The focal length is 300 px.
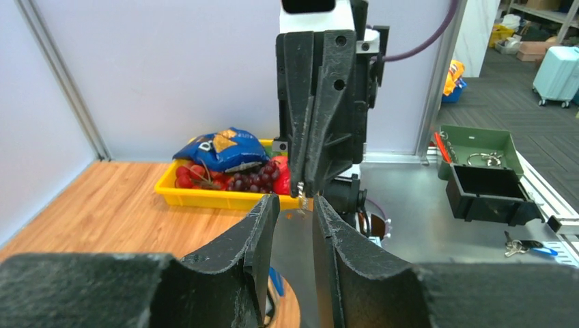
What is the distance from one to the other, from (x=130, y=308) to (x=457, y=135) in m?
0.994

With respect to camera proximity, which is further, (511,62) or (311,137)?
(511,62)

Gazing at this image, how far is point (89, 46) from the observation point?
781 millimetres

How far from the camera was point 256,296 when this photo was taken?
0.277ft

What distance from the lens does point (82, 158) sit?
0.907 m

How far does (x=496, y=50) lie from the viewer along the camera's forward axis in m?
4.469

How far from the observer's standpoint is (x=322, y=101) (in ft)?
0.647

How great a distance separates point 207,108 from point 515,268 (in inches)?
35.26

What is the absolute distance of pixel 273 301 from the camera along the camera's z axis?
0.527 metres

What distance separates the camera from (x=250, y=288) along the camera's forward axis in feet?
0.246

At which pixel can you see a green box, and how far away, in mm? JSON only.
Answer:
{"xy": [478, 140], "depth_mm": 872}

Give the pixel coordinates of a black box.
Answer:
[488, 191]

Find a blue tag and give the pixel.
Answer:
(273, 280)

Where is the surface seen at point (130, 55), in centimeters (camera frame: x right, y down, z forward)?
(-44.4, -29.9, 78.8)

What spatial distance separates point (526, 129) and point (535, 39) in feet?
8.699

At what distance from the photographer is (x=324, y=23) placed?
219 mm

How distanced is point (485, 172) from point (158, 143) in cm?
93.4

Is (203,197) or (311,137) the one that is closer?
(311,137)

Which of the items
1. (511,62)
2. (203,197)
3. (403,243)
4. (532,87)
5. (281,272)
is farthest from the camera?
(511,62)

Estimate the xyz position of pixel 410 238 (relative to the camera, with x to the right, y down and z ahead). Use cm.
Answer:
(24.8, 15.5, 63.5)
